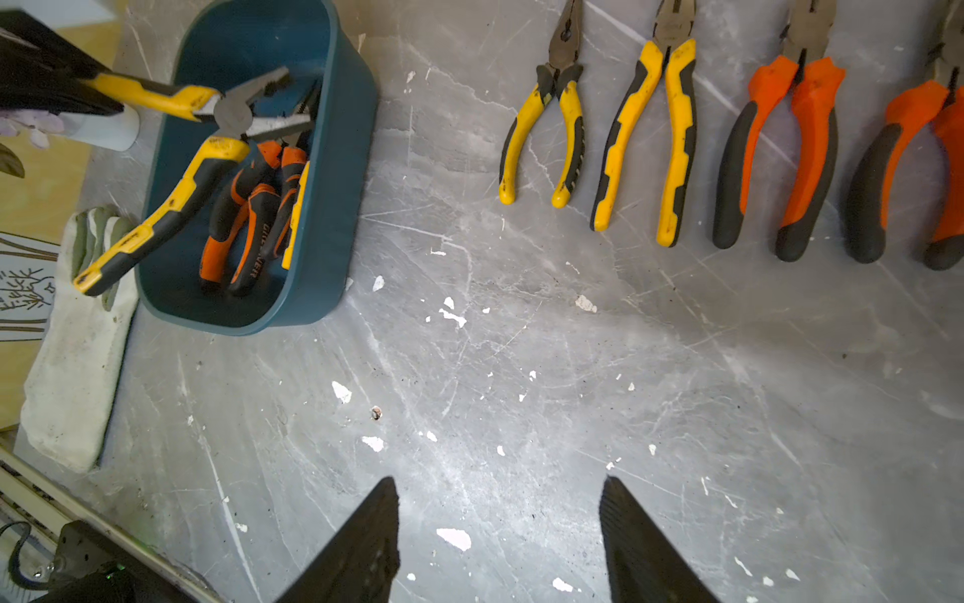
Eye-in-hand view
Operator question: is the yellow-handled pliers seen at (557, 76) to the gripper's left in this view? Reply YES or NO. NO.
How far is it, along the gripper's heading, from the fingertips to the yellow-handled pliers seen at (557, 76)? 227 millimeters or so.
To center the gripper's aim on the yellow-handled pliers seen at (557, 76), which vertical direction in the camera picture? Up, in the camera frame.
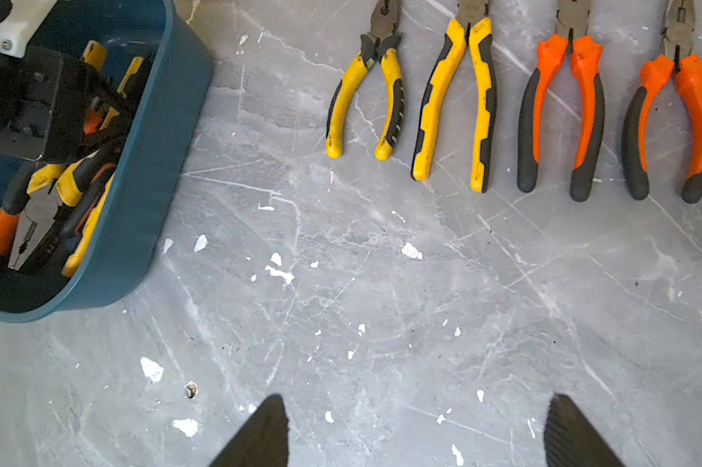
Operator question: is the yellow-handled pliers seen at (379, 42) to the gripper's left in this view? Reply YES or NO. YES.
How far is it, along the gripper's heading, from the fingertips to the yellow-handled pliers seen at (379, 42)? 282 millimeters or so.
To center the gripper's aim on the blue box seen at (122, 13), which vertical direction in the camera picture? Up, in the camera frame.
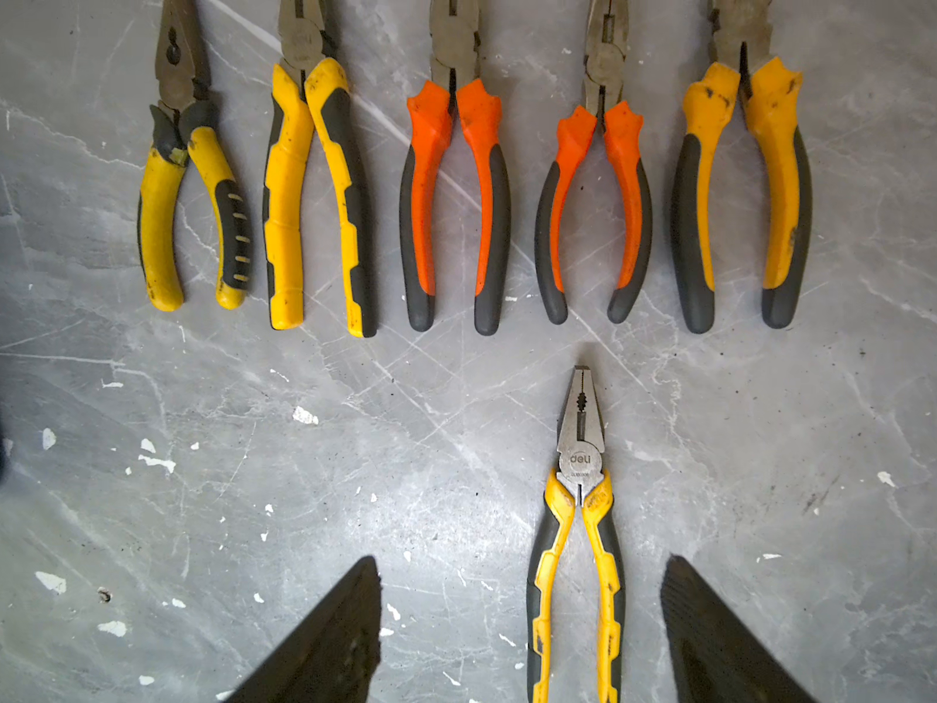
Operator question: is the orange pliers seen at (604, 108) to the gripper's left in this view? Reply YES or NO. NO.
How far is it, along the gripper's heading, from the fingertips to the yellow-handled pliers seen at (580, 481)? 90 millimeters or so.
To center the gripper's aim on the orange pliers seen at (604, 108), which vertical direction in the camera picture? Up, in the camera frame.
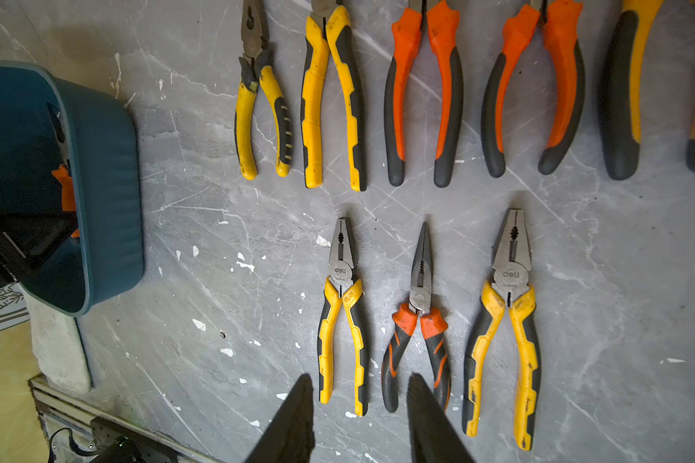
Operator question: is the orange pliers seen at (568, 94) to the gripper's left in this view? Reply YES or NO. NO.
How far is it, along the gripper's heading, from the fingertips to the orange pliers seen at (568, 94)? 114 millimeters or so.
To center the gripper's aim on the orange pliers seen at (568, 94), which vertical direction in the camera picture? Up, in the camera frame.
